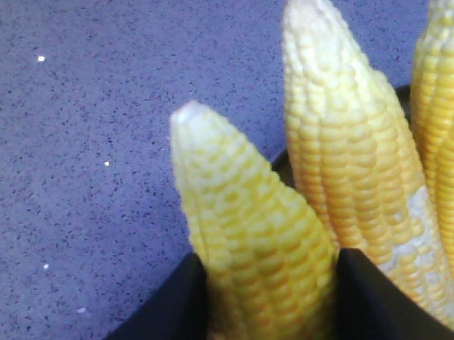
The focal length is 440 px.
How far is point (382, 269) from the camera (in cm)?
14.5
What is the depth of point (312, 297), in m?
0.112
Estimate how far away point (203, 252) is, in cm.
11.1
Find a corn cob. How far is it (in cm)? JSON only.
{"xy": [262, 244], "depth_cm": 10.6}
